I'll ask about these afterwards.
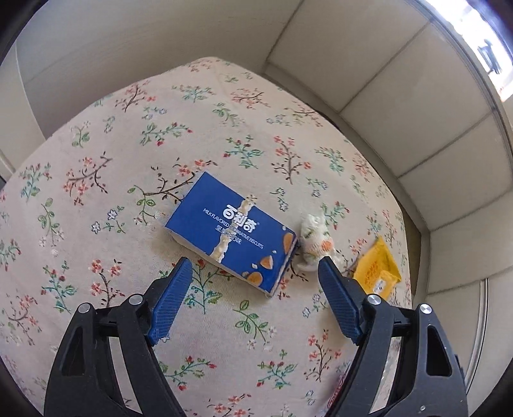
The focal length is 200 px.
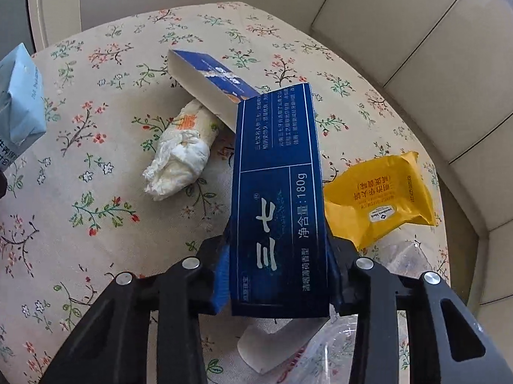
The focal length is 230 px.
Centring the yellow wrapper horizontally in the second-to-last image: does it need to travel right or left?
Left
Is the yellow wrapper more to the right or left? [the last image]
Right
